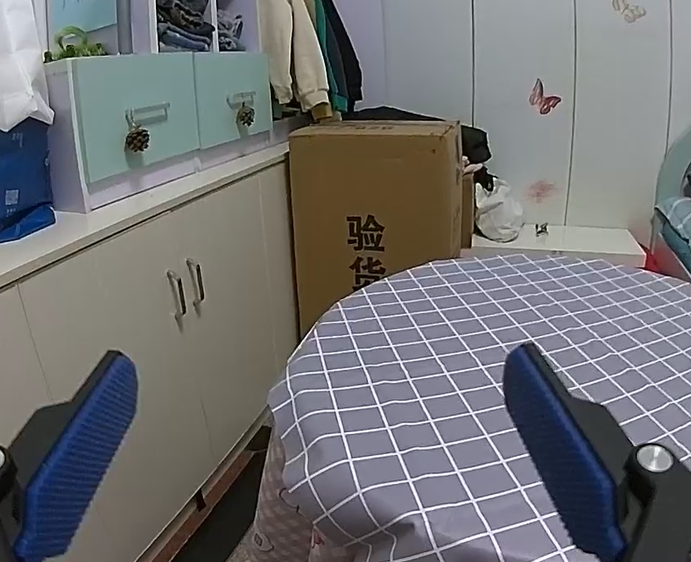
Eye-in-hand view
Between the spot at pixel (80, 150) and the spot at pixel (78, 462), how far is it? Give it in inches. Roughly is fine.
35 inches

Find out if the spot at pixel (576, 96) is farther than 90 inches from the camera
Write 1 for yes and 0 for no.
0

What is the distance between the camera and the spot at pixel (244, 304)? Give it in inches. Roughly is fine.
50 inches

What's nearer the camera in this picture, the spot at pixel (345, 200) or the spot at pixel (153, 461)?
The spot at pixel (153, 461)

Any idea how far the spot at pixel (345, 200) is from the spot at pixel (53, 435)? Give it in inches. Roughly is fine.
51 inches

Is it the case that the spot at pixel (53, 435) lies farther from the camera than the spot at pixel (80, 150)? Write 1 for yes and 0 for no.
0

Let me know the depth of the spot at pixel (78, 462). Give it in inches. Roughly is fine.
3 inches

